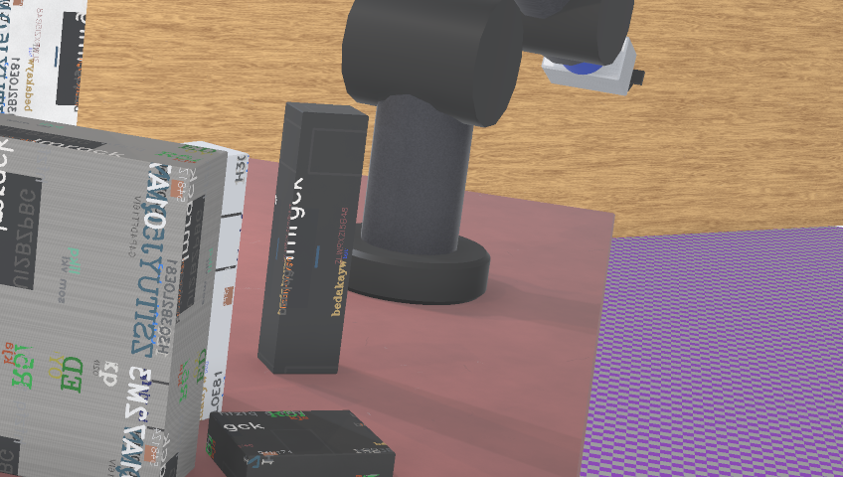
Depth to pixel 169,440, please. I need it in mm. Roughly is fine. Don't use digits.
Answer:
One thousand thirty-seven millimetres
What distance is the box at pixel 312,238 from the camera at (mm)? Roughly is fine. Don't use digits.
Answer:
One thousand two hundred seventy-two millimetres
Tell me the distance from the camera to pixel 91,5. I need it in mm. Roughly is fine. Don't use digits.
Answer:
Three thousand nine hundred seven millimetres
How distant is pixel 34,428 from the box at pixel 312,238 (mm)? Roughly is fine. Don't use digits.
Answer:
Two hundred ninety-one millimetres
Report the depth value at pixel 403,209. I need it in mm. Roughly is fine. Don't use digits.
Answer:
One thousand five hundred twenty-one millimetres
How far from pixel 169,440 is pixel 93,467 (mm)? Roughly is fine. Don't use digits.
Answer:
Forty-four millimetres
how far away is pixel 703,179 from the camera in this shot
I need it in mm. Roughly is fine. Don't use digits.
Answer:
Five thousand one hundred seventy-four millimetres
